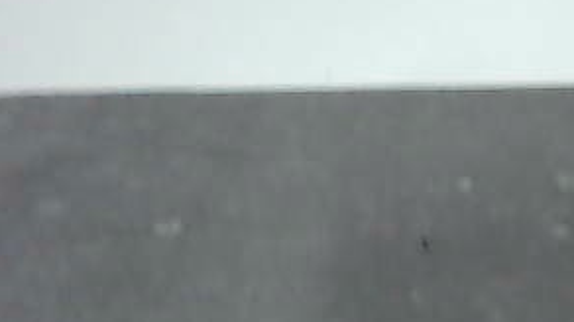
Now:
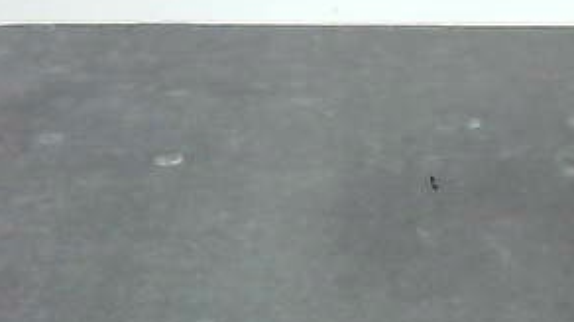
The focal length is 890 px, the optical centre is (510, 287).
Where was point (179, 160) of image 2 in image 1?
[178, 226]
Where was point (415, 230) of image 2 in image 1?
[408, 292]
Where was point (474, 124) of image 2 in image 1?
[465, 185]
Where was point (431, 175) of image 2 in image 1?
[423, 237]
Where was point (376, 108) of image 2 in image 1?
[369, 171]
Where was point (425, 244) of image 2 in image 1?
[418, 306]
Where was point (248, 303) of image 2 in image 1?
out of view
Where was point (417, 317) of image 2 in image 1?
out of view
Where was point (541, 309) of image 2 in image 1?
out of view
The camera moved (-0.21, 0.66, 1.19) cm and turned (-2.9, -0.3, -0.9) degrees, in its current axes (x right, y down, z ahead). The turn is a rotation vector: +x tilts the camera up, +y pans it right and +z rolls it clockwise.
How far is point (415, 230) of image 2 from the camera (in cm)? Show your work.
Same point in image 1: (408, 292)
Lens distortion: small
With the camera's turn undone = (408, 292) rotated by (2.9, 0.3, 0.9) degrees = (413, 245)
Disparity in y = 245 - 230 = 15 px
Pixels from centre = 245 - 287 = -42 px
Depth = (focal length * move down - pixels from centre * move ahead) / disparity = (890 * 0.66 - (-42) * 1.19) / 15 = (587.4 - (-49.98)) / 15 = 637.38 / 15 = 42.5 cm
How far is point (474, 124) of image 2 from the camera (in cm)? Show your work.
Same point in image 1: (465, 185)
Lens distortion: small
With the camera's turn undone = (465, 185) rotated by (2.9, 0.3, 0.9) degrees = (471, 138)
Disparity in y = 138 - 124 = 14 px
Pixels from centre = 138 - 287 = -149 px
Depth = (focal length * move down - pixels from centre * move ahead) / disparity = (890 * 0.66 - (-149) * 1.19) / 14 = (587.4 - (-177.31)) / 14 = 764.71 / 14 = 54.6 cm
